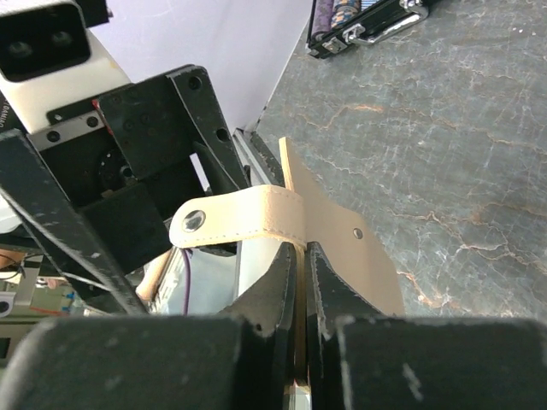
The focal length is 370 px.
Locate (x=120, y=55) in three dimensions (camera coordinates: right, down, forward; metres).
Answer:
(-0.256, -0.251, 0.644)

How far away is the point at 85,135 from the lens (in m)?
0.209

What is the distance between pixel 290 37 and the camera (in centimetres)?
69.6

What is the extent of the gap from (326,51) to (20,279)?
0.757 m

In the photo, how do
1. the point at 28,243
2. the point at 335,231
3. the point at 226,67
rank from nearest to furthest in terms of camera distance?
the point at 335,231 → the point at 28,243 → the point at 226,67

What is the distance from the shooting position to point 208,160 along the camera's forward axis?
218 millimetres

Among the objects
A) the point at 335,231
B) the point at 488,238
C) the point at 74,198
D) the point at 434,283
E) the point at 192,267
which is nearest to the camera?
the point at 335,231

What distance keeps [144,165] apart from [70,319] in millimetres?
197

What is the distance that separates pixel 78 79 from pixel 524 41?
0.351 m

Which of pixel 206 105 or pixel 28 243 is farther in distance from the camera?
pixel 28 243

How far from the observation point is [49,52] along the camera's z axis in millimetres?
192

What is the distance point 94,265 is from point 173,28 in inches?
22.84

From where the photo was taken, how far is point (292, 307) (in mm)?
83

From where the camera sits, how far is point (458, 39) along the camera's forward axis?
0.367m

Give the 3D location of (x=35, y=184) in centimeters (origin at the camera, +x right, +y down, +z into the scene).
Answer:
(-10.9, -0.9, 17.9)

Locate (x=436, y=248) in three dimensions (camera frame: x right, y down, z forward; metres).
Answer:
(0.158, 0.042, 0.344)

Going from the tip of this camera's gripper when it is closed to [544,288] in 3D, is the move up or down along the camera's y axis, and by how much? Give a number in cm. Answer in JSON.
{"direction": "down", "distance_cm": 4.5}

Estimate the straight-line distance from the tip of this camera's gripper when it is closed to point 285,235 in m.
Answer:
0.022

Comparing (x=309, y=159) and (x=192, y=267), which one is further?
(x=192, y=267)

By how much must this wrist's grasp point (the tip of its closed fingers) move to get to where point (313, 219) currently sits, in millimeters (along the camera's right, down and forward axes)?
(5, -11, 9)

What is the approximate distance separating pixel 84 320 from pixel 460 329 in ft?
0.110

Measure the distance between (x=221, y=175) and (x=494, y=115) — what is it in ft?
0.857

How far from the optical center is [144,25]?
0.629 meters

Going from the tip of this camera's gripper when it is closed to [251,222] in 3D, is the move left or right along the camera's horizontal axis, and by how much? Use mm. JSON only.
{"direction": "left", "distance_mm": 19}

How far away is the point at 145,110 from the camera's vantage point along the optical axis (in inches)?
8.42

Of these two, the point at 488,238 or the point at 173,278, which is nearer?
the point at 488,238

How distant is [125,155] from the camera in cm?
21.5
